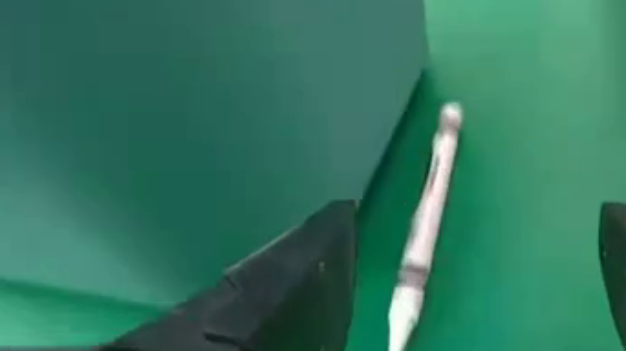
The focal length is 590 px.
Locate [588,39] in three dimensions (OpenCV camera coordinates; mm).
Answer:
(108, -54, 217)

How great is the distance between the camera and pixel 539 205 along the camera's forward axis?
0.560ft

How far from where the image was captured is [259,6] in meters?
0.12

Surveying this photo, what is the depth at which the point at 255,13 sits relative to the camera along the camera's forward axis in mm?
123

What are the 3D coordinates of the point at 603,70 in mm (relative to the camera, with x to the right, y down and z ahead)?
(106, -38, 201)

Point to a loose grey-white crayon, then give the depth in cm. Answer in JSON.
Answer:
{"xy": [425, 229], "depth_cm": 17.6}

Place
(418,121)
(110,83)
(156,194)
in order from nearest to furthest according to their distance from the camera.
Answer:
(110,83) < (156,194) < (418,121)

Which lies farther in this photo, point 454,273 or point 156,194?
point 454,273

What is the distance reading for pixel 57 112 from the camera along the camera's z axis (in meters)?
0.12

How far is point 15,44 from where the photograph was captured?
0.10 meters

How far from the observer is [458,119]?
206mm

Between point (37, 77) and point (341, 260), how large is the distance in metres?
0.06

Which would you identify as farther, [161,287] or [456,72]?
[456,72]

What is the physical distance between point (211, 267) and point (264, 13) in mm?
69

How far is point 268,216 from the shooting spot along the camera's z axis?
15.5cm

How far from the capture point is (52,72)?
0.11m

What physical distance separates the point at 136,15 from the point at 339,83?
0.197 feet

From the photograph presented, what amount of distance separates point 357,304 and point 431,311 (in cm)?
2.2
